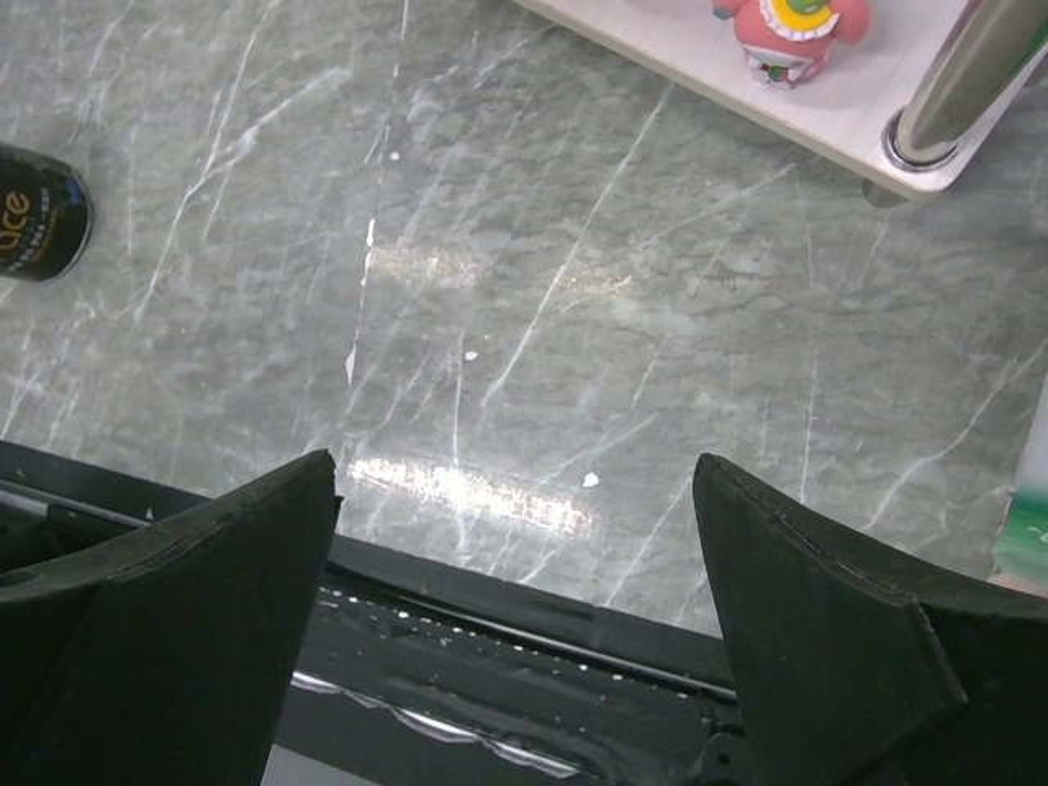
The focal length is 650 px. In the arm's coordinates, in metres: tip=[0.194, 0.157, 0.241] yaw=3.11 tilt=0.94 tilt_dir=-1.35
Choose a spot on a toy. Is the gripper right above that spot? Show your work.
Toy: at (788, 36)
Spot straight below the gripper: (664, 428)
Offset right in the picture ≈ 0.065 m
Offset up in the picture ≈ 0.153 m
Picture right, in the arm's axes = (cos(yaw), sin(yaw)) = (cos(3.11), sin(3.11)) = (-1.000, 0.032)
Picture up, in the arm's axes = (-sin(yaw), cos(yaw)) = (-0.032, -1.000)
Move = offset right · picture right + offset up · picture up = 0.065 · (-1.000, 0.032) + 0.153 · (-0.032, -1.000) = (-0.070, -0.151) m
Goal = tip + move = (0.194, 0.157) + (-0.070, -0.151) = (0.124, 0.006) m
Distance to move = √((-0.070)² + (-0.151)²) = 0.166 m
Lined up (within 0.02 m)? 0.166 ≥ 0.02, so no
